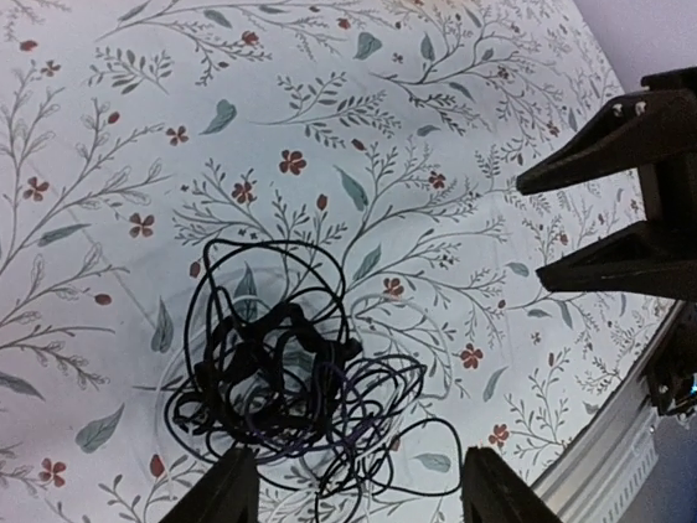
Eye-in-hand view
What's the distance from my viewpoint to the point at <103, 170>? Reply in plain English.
The estimated depth of the point at <103, 170> from the camera is 7.6 inches.
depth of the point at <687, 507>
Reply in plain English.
The estimated depth of the point at <687, 507> from the camera is 15.3 inches.
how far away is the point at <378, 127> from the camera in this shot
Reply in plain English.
From the viewpoint of this photo, the point at <378, 127> is 10.8 inches away.
